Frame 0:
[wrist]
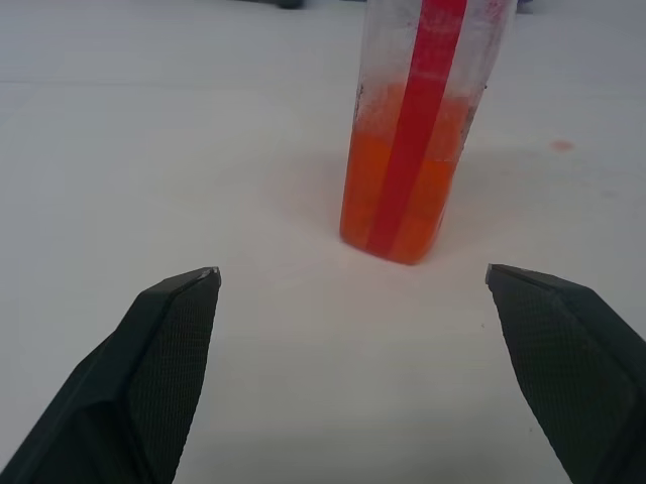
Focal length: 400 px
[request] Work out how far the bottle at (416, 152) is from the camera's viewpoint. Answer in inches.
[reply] 5.9 inches
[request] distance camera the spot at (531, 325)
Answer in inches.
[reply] 3.3 inches
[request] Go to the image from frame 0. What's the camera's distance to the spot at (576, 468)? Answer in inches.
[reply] 2.7 inches
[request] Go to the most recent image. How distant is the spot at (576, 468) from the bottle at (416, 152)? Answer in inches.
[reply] 4.3 inches
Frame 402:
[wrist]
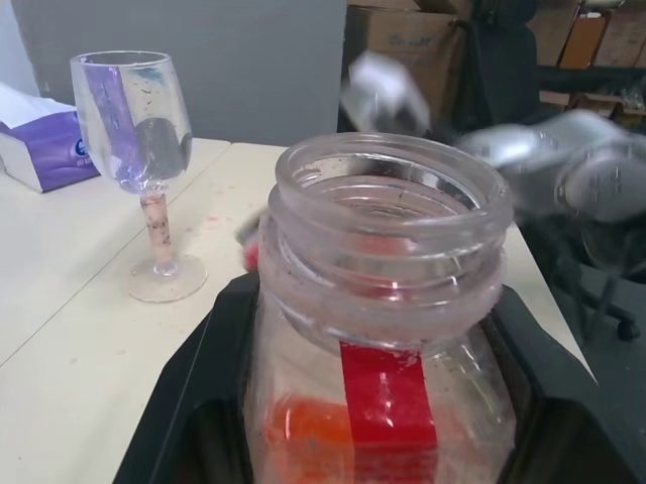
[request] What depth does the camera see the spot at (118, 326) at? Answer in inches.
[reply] 11.5 inches
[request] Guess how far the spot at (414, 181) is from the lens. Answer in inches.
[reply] 3.2 inches
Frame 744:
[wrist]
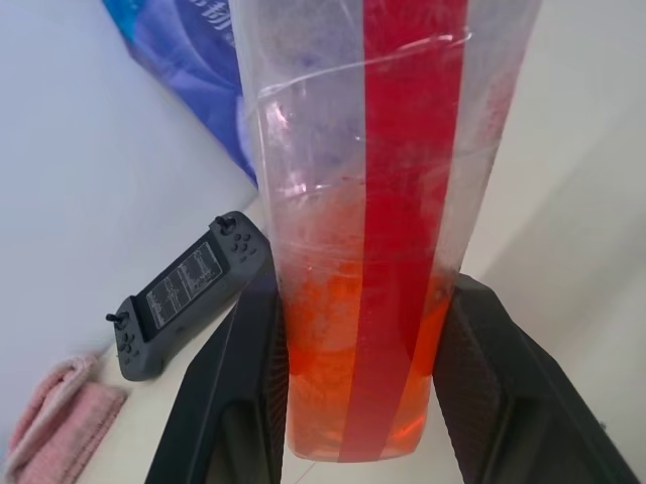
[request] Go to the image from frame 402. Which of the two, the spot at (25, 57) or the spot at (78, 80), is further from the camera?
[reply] the spot at (25, 57)
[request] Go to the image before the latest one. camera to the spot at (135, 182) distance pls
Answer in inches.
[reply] 10.4 inches
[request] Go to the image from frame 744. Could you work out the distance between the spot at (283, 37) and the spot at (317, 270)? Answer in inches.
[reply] 1.4 inches
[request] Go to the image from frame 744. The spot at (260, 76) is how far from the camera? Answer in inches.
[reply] 2.4 inches
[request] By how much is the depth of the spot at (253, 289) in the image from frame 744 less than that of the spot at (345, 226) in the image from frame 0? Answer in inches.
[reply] 4.1 inches
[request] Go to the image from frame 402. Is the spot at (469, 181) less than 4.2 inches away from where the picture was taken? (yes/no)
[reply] yes
